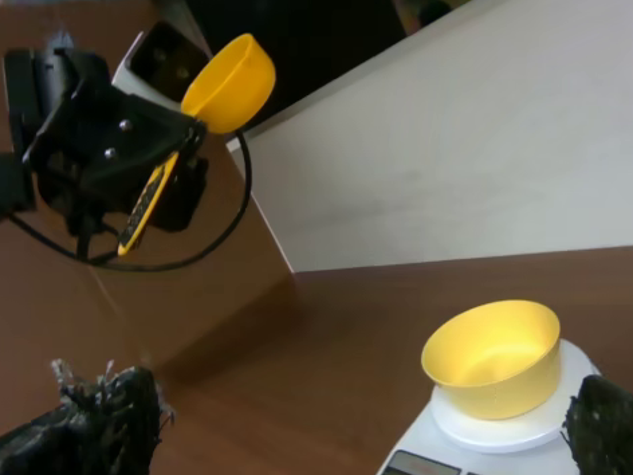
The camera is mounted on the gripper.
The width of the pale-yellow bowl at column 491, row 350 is 11.5 cm.
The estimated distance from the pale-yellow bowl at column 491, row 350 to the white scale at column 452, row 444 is 9.5 cm.
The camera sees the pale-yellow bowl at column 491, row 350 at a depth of 41.2 cm.
